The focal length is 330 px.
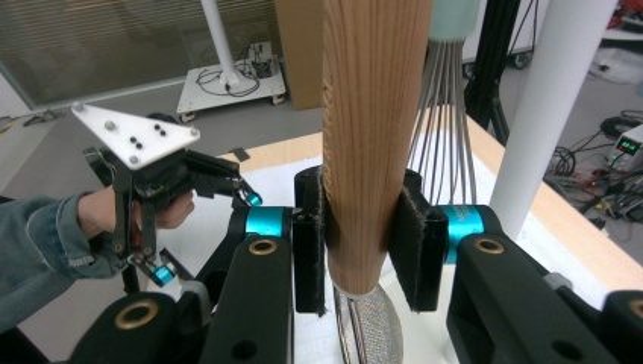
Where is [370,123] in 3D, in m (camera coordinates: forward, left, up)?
(0.073, -0.011, 0.013)

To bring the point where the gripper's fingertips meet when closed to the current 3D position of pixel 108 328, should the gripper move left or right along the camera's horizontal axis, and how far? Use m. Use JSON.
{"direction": "left", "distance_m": 0.042}

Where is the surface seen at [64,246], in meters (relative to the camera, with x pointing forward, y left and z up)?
(0.347, 0.273, -0.069)

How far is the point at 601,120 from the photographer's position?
1.634m

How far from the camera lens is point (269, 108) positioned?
201.7 centimetres

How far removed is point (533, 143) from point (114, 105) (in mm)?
2669

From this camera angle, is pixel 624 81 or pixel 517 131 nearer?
pixel 517 131

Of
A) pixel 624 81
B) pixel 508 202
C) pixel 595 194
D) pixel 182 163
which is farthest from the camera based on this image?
pixel 624 81

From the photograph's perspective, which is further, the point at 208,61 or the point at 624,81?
the point at 208,61

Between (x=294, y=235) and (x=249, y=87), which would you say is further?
(x=249, y=87)

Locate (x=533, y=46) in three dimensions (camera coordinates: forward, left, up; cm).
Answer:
(209.1, -135.8, 86.9)

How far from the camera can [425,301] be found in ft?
0.278

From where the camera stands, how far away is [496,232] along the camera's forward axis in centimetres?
8.0

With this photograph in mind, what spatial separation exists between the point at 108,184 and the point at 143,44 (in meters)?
1.159

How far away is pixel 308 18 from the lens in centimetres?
164.2

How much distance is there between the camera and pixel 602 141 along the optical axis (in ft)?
4.975

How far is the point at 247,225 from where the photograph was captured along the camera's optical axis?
0.272 feet

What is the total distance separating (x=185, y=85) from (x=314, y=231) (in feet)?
7.937

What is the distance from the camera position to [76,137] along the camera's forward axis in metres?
2.023

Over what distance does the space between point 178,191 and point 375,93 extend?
0.294 meters

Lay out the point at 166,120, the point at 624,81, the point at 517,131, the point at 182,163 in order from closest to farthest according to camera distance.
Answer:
the point at 517,131 < the point at 166,120 < the point at 182,163 < the point at 624,81

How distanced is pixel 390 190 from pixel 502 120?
59.59 inches

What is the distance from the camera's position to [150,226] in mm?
291

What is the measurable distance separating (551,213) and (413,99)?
469 millimetres

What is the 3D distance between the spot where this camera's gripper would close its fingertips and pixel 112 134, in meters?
0.237

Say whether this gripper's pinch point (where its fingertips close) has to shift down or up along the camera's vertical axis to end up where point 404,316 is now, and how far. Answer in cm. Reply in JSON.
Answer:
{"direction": "down", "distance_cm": 13.0}

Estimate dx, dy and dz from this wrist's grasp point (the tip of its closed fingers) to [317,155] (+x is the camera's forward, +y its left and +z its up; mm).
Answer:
(482, 15, 56)
